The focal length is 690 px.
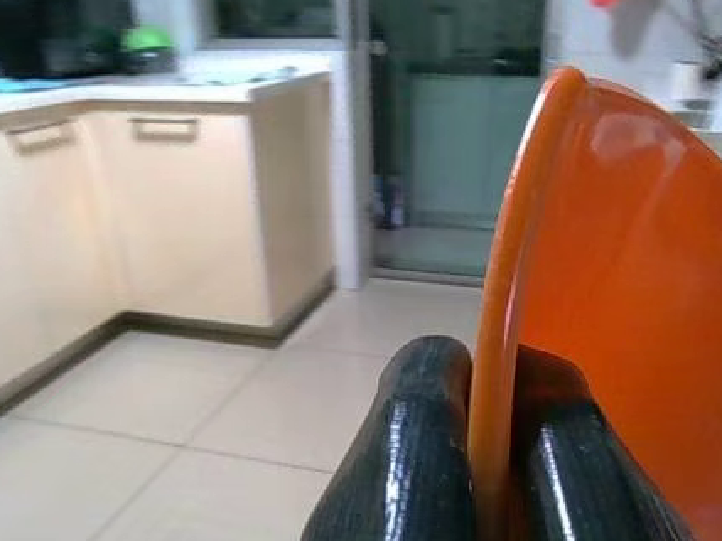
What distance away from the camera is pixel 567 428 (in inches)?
2.62

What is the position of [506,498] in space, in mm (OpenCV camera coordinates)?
(15, 23, 66)

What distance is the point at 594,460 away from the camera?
6.2cm

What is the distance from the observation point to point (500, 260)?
7.6 centimetres

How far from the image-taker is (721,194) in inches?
6.12

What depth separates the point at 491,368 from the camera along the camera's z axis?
2.81 inches

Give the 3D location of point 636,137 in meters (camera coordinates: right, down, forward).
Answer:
(0.052, -0.025, 0.126)

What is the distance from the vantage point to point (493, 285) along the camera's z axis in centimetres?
7.6

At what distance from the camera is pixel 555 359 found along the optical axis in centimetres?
8.1

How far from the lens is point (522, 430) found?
0.229 feet

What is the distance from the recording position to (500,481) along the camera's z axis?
67mm
